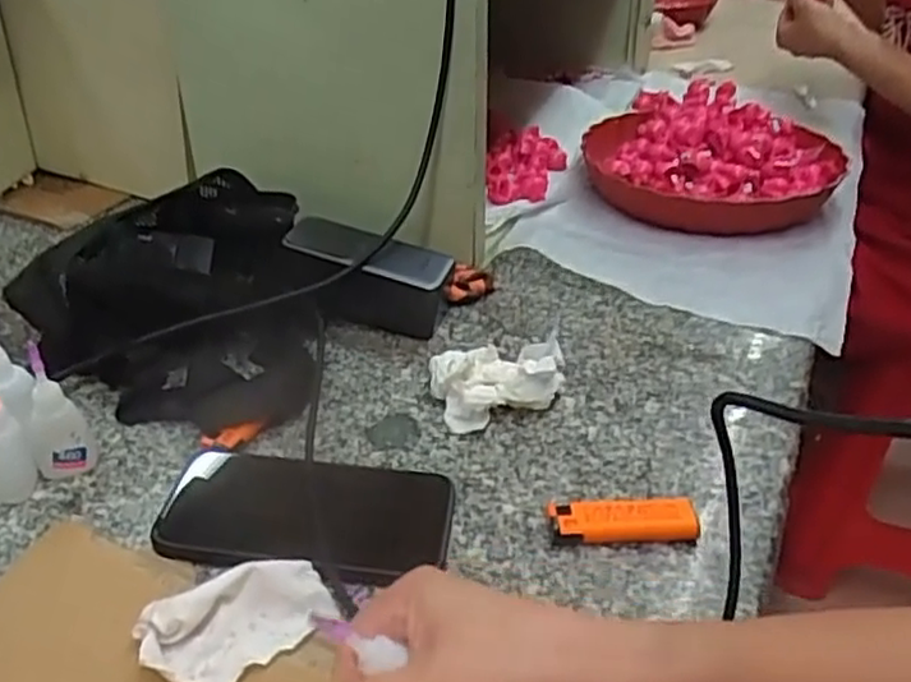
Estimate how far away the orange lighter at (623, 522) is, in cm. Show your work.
Endpoints: (551, 524), (699, 519)
Real size ≈ 8.3 cm
Apparent size = √((699 − 551)² + (524 − 519)²) = 148 px
Focal length ≈ 820 px
Distance = focal length × real size ÷ apparent size = 820 × 8.3 ÷ 148 = 46.0 cm
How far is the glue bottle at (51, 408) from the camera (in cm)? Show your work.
Endpoints: (32, 341), (66, 477)
Real size ≈ 8.6 cm
Apparent size = √((66 − 32)² + (477 − 341)²) = 140 px
Distance = focal length × real size ÷ apparent size = 820 × 8.6 ÷ 140 = 50.4 cm
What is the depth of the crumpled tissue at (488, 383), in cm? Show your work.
Endpoints: (430, 389), (564, 365)
Real size ≈ 9.3 cm
Apparent size = √((564 − 430)² + (389 − 365)²) = 136 px
Distance = focal length × real size ÷ apparent size = 820 × 9.3 ÷ 136 = 56.1 cm
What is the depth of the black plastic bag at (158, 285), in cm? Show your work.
Endpoints: (13, 309), (308, 311)
Real size ≈ 22.6 cm
Apparent size = √((308 − 13)² + (311 − 309)²) = 295 px
Distance = focal length × real size ÷ apparent size = 820 × 22.6 ÷ 295 = 62.8 cm
